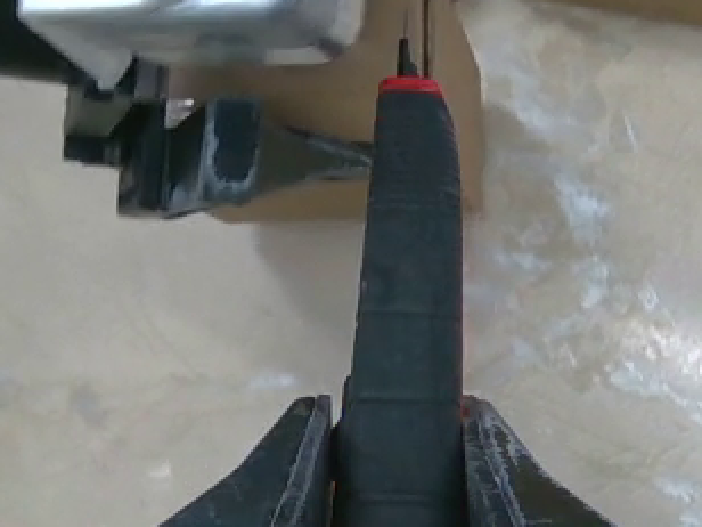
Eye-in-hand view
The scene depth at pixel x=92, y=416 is 41.4 cm.
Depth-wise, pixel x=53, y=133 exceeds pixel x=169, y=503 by 6.4 cm.
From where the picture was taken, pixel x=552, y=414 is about 35.2 cm away.
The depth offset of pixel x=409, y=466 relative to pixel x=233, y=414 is -27.2 cm.
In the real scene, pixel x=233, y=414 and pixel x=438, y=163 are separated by 25.6 cm, point to point.
